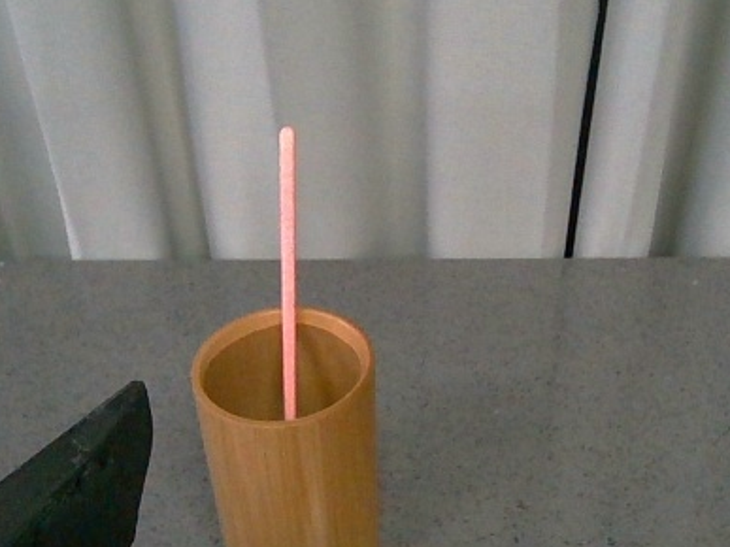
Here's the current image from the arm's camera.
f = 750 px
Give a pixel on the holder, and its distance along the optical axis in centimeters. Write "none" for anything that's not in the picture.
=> [289, 463], 32 centimeters
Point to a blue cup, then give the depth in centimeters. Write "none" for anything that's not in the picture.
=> none
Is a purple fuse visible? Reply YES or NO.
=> NO
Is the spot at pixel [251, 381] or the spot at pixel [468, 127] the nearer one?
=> the spot at pixel [251, 381]
